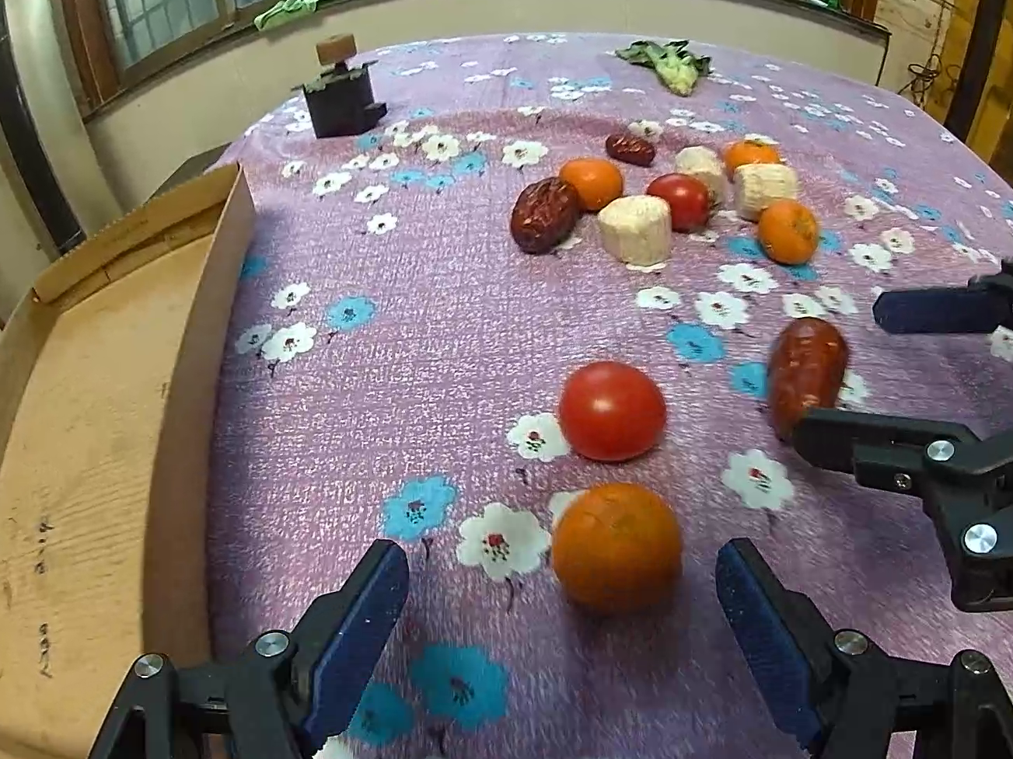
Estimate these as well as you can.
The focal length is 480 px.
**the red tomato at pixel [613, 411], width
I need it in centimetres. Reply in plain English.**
To grasp the red tomato at pixel [613, 411], the gripper must open about 3.1 cm.

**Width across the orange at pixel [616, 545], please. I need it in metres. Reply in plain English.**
The estimated width of the orange at pixel [616, 545] is 0.032 m.

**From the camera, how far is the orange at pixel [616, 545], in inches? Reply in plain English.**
The z-distance from the camera to the orange at pixel [616, 545] is 4.3 in.

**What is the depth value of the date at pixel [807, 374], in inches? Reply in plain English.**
From the viewpoint of this photo, the date at pixel [807, 374] is 5.6 in away.

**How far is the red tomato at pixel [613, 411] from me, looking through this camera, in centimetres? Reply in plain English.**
Along the camera's viewing axis, the red tomato at pixel [613, 411] is 13.4 cm out.

